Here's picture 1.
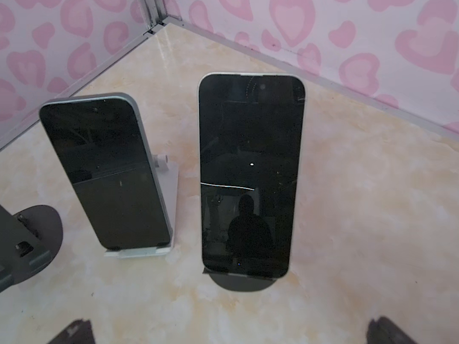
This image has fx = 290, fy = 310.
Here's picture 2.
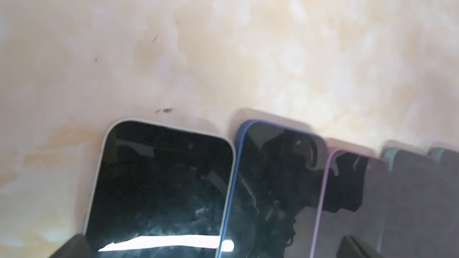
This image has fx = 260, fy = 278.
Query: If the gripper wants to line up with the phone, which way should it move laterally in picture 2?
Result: left
